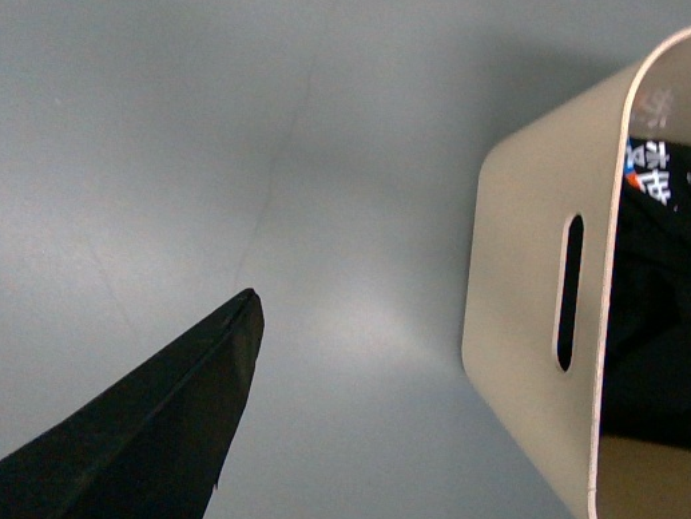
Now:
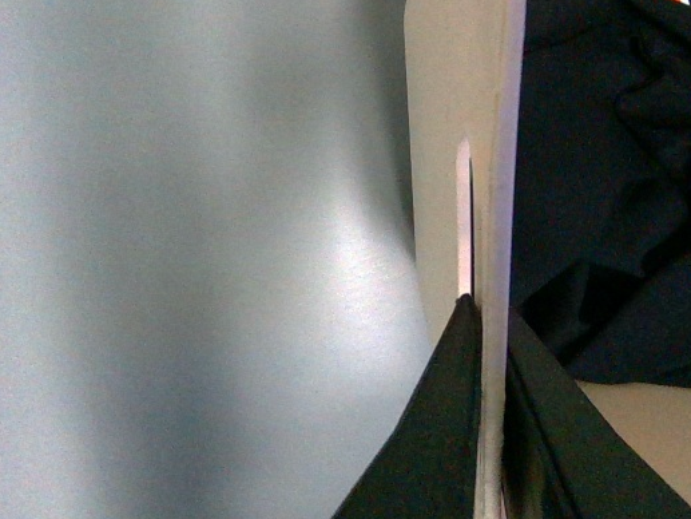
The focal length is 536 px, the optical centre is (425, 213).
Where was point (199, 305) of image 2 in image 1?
[310, 308]
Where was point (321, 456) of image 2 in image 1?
[376, 459]
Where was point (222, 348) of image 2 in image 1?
[319, 348]
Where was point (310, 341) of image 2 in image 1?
[389, 355]
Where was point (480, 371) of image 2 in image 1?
on the gripper
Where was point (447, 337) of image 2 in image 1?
on the gripper
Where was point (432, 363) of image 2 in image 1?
on the gripper
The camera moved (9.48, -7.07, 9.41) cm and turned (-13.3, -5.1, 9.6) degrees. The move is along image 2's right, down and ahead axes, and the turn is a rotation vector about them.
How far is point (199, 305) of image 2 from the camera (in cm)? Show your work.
In image 1: (310, 308)
Lens distortion: small
With the camera's turn undone = (310, 308) rotated by (13.3, 5.1, -9.6) degrees = (367, 196)
Shift in x = 367 − 199 = 168 px
Pixels from centre = 367 − 425 = -58 px
Depth = (focal length × move right − pixels from centre × move ahead) ÷ shift = (536 × 9.48 − (-58) × 9.41) ÷ 168 = (5081.28 − (-545.78)) ÷ 168 = 5627.06 ÷ 168 = 33.5 cm
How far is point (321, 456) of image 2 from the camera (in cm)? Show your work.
In image 1: (376, 459)
Lens distortion: small
With the camera's turn undone = (376, 459) rotated by (13.3, 5.1, -9.6) degrees = (454, 321)
Shift in y = 321 − 456 = -135 px
Pixels from centre = 321 − 213 = 108 px
Depth = (focal length × move down − pixels from centre × move ahead) ÷ shift = (536 × (-7.07) − 108 × 9.41) ÷ (-135) = (-3789.52 − 1016.28) ÷ (-135) = -4805.8 ÷ (-135) = 35.6 cm
